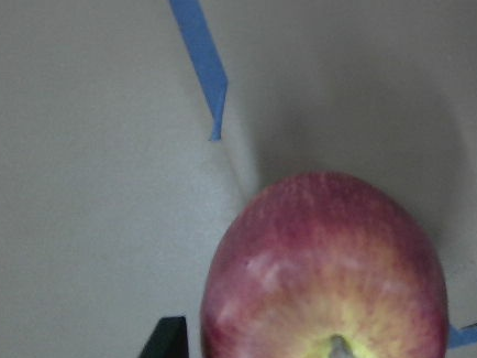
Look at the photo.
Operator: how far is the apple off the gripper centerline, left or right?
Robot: left by 6 mm
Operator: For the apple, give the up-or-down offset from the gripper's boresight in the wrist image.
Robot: up by 18 mm
